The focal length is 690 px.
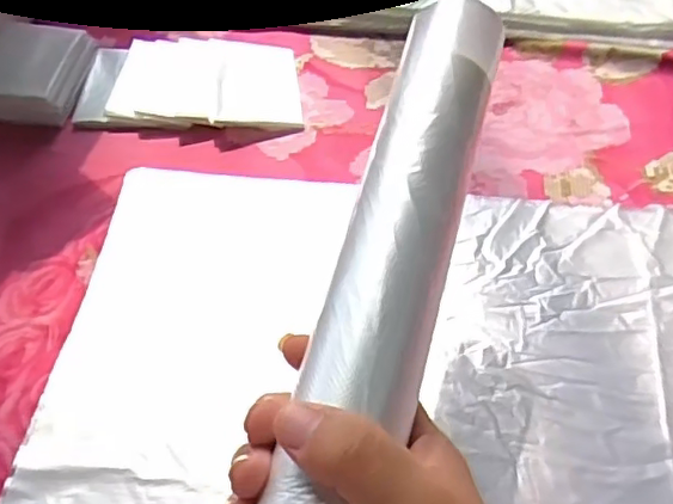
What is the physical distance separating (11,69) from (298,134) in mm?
205

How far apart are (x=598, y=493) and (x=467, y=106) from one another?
0.188 metres

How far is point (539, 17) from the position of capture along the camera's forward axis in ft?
1.679

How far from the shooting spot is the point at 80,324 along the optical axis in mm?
381

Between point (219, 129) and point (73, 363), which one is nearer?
point (73, 363)

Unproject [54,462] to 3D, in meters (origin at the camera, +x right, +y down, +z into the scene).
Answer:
(-0.139, 0.104, 0.331)

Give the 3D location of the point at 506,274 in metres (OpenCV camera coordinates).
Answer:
(0.096, 0.013, 0.396)

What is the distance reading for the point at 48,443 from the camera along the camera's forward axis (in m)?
0.339

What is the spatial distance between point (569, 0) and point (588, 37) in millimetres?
41

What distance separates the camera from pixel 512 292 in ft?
1.274

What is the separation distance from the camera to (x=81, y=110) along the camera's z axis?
0.478 metres

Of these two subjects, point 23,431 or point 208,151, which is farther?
point 208,151

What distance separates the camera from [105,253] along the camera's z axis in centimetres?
40.8

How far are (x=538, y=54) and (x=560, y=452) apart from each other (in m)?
0.295

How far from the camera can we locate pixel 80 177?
0.443 meters

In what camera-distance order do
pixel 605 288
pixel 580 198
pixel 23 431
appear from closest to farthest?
pixel 23 431 < pixel 605 288 < pixel 580 198

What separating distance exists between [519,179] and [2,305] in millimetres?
320

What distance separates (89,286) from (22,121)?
0.500 feet

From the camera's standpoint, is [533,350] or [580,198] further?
[580,198]

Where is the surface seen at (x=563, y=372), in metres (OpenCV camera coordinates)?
(0.116, 0.062, 0.359)

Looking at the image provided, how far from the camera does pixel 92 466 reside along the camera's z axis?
13.00 inches

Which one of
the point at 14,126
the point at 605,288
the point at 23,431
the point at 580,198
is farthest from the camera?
the point at 14,126

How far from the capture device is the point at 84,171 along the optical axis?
1.466ft
